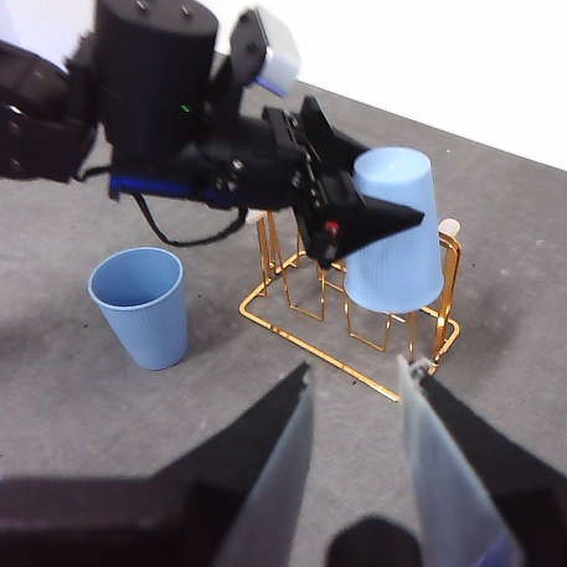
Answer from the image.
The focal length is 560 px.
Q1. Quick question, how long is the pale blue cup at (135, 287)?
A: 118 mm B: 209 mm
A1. A: 118 mm

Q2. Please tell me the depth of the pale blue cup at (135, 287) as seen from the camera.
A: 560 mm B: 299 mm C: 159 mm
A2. A: 560 mm

